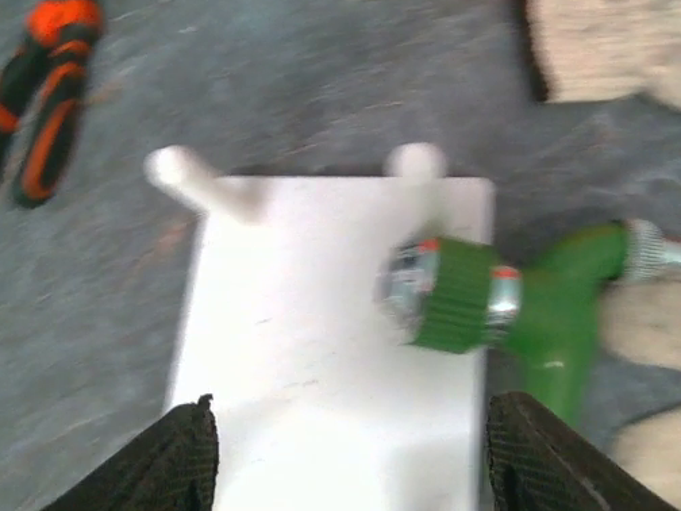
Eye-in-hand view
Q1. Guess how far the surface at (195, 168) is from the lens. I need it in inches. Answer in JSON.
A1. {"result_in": 6.9}

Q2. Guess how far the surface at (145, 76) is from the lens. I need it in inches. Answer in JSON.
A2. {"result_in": 10.9}

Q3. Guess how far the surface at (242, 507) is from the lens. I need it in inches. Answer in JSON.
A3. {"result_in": 7.8}

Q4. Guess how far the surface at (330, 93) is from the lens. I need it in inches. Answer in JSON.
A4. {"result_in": 9.7}

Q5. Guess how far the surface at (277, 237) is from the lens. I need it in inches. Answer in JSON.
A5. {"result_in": 8.6}

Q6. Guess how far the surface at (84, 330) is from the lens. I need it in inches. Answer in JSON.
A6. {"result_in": 9.7}

